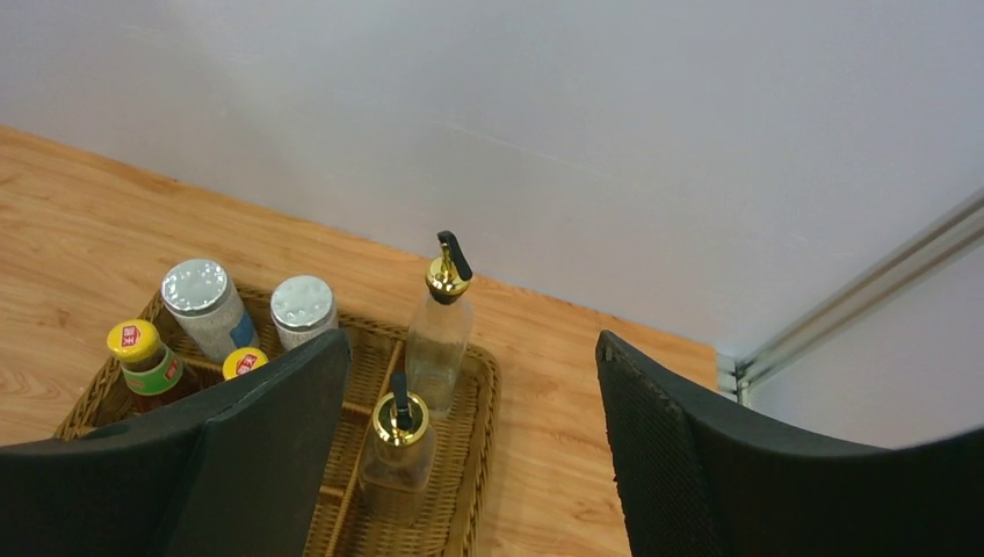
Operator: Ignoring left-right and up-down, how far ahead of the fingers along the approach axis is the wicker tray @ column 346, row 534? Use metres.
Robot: 0.038 metres.
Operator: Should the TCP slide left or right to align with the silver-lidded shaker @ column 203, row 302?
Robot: Left.
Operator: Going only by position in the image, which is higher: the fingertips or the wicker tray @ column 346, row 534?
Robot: The fingertips.
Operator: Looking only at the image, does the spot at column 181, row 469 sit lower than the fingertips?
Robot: Yes.
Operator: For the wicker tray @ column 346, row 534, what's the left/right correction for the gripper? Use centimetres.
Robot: 13.2 centimetres left.
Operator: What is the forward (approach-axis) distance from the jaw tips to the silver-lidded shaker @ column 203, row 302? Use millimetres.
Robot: 191 millimetres.
